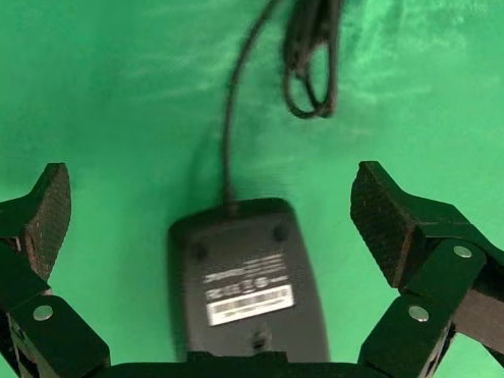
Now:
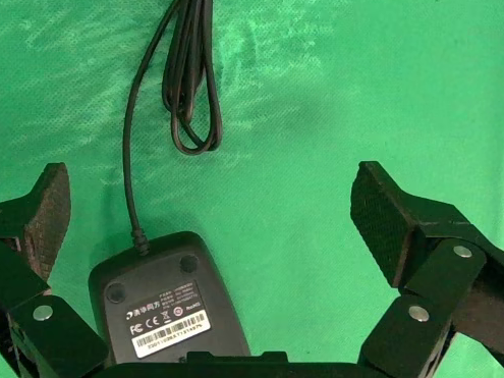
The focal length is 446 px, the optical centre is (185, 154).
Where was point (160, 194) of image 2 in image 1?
[263, 154]
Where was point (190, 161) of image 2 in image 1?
[303, 126]
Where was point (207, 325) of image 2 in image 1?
[289, 302]
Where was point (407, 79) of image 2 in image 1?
out of view
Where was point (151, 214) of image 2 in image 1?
[248, 173]
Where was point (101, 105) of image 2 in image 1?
[228, 50]
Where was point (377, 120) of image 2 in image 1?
out of view
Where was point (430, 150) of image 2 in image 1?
out of view
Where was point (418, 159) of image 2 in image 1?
out of view
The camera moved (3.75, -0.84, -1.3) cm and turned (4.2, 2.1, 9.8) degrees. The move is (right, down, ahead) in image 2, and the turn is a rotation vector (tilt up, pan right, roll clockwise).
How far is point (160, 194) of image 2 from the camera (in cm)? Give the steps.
Same point in image 1: (263, 154)
Lens distortion: small
Corrected for the turn = (263, 154) rotated by (-4.2, -2.1, -9.8) degrees = (248, 175)
Parallax in x = 248 - 160 = 88 px
Pixels from centre = 248 - 185 = 63 px
Depth = (focal length * move right - pixels from centre * move ahead) / parallax = (446 * 3.75 - 63 * (-1.3)) / 88 = (1672.5 - (-81.9)) / 88 = 1754.4 / 88 = 19.9 cm
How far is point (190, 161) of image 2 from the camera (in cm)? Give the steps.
Same point in image 1: (303, 126)
Lens distortion: small
Corrected for the turn = (303, 126) rotated by (-4.2, -2.1, -9.8) degrees = (282, 141)
Parallax in x = 282 - 190 = 92 px
Pixels from centre = 282 - 185 = 97 px
Depth = (focal length * move right - pixels from centre * move ahead) / parallax = (446 * 3.75 - 97 * (-1.3)) / 92 = (1672.5 - (-126.1)) / 92 = 1798.6 / 92 = 19.6 cm
